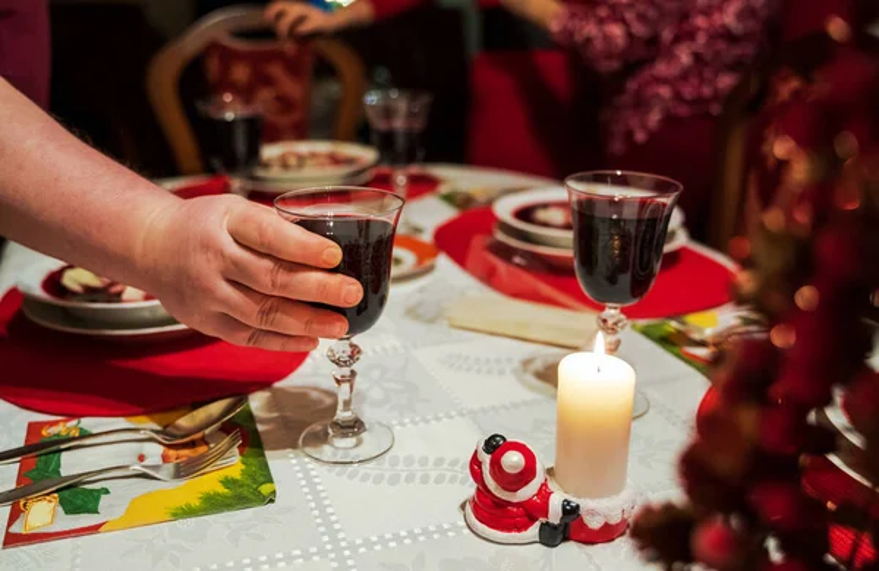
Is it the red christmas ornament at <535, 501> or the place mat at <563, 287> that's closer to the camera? the red christmas ornament
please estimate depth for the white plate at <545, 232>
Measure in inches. around 44.0 in
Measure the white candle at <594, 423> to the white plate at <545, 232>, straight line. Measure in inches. around 16.1 in
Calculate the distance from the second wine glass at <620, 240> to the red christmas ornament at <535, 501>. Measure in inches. around 8.1 in
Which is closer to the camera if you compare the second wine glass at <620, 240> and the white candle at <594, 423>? the white candle
